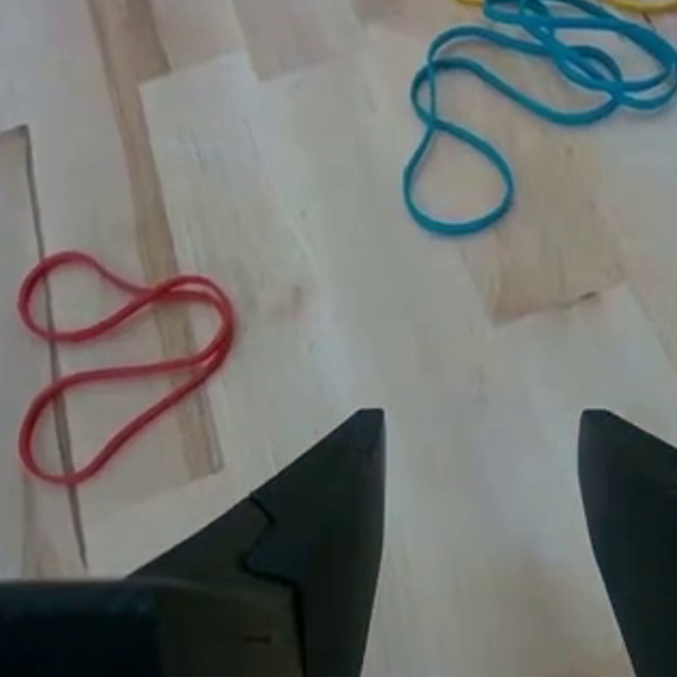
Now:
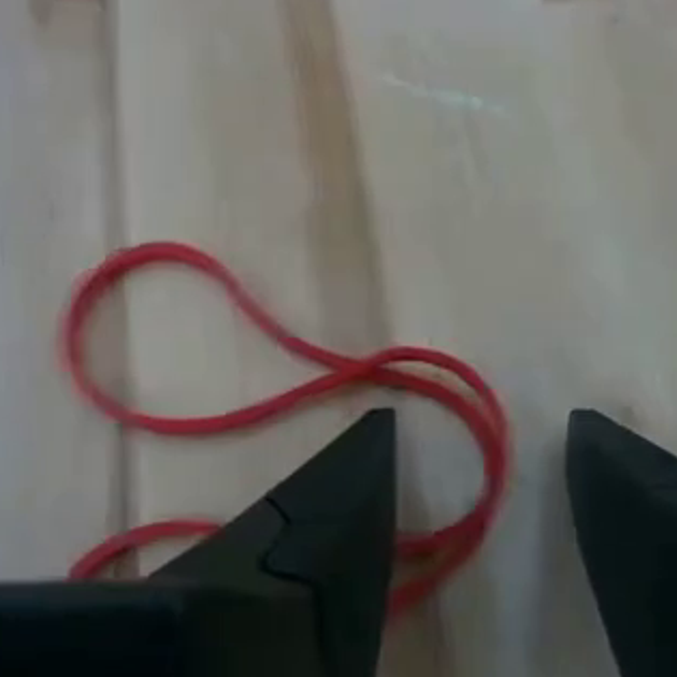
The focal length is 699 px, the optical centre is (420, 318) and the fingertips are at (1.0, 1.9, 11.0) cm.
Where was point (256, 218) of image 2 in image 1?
[109, 231]
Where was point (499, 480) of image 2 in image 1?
[231, 329]
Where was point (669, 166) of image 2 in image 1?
[325, 158]
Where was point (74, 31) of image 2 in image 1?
[10, 160]
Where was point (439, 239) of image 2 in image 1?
[201, 222]
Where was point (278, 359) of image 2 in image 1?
[122, 296]
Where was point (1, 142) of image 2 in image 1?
out of view
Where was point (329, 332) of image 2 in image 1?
[148, 278]
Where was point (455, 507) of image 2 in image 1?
[210, 345]
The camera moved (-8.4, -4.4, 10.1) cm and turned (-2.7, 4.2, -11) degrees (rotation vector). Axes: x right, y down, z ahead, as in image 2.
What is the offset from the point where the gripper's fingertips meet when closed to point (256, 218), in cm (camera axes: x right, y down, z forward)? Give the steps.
In image 1: (109, 231)
Lens distortion: small
With the camera's turn undone = (109, 231) rotated by (2.7, -4.2, 11) degrees = (69, 128)
Disparity in x = 69 − 256 = -187 px
Pixels from centre = 69 − 420 = -351 px
Depth = (focal length × move right − pixels from centre × move ahead) / disparity = (699 × (-8.4) − (-351) × 10.1) / (-187) = (-5871.6 − (-3545.1)) / (-187) = -2326.5 / (-187) = 12.4 cm
Right of the camera = (x − centre x) × depth / focal length = (256 − 420) × 12.4 / 699 = -2.9 cm
Down from the camera = (y − centre y) × depth / focal length = (218 − 318) × 12.4 / 699 = -1.8 cm
Offset = (right, down, depth) − fingertips = (-2.9, -1.8, 12.4) − (1.0, 1.9, 11.0) = (-3.9, -3.7, 1.4) cm
If I closed now, would that point be between the fingertips? no
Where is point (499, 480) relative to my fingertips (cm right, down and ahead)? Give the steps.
In image 1: (231, 329)
Lens distortion: small
With the camera's turn undone = (231, 329) rotated by (2.7, -4.2, 11) degrees = (179, 254)
Disparity in x = 179 − 499 = -320 px
Pixels from centre = 179 − 420 = -241 px
Depth = (focal length × move right − pixels from centre × move ahead) / disparity = (699 × (-8.4) − (-241) × 10.1) / (-320) = (-5871.6 − (-2434.1)) / (-320) = -3437.5 / (-320) = 10.7 cm
Right of the camera = (x − centre x) × depth / focal length = (499 − 420) × 10.7 / 699 = 1.2 cm
Down from the camera = (y − centre y) × depth / focal length = (480 − 318) × 10.7 / 699 = 2.5 cm
Offset = (right, down, depth) − fingertips = (1.2, 2.5, 10.7) − (1.0, 1.9, 11.0) = (0.2, 0.6, -0.3) cm
If I closed now, would that point be between the fingertips? yes
